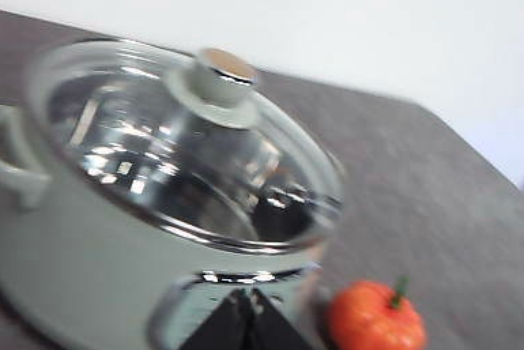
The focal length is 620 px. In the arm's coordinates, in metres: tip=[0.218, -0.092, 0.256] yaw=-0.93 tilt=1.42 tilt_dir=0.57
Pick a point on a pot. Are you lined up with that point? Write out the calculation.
Pot: pixel (127, 226)
Where the gripper would land if lowered straight down: below the image
Error right in the image ~ -0.019 m
Error up in the image ~ 0.186 m
Image right, in the arm's axes = (cos(yaw), sin(yaw)) = (cos(-0.93), sin(-0.93)) = (0.598, -0.802)
Image up, in the arm's axes = (-sin(yaw), cos(yaw)) = (0.802, 0.598)
Move = error right * image right + error up * image up = -0.019 * (0.598, -0.802) + 0.186 * (0.802, 0.598) = (0.138, 0.126) m
New position = tip + move = (0.218, -0.092) + (0.138, 0.126) = (0.356, 0.034) m
Length of the move = sqrt(0.138**2 + 0.126**2) = 0.187 m
Lined up (within 0.02 m)? 0.187 >= 0.02, so no
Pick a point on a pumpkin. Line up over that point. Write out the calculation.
Pumpkin: pixel (376, 324)
Where the gripper would land if lowered straight down: below the image
Error right in the image ~ 0.209 m
Error up in the image ~ 0.287 m
Image right, in the arm's axes = (cos(yaw), sin(yaw)) = (cos(-0.93), sin(-0.93)) = (0.598, -0.802)
Image up, in the arm's axes = (-sin(yaw), cos(yaw)) = (0.802, 0.598)
Move = error right * image right + error up * image up = 0.209 * (0.598, -0.802) + 0.287 * (0.802, 0.598) = (0.355, 0.004) m
New position = tip + move = (0.218, -0.092) + (0.355, 0.004) = (0.573, -0.088) m
Length of the move = sqrt(0.355**2 + 0.004**2) = 0.355 m
Lined up to begin with (within 0.02 m)? 0.355 >= 0.02, so no
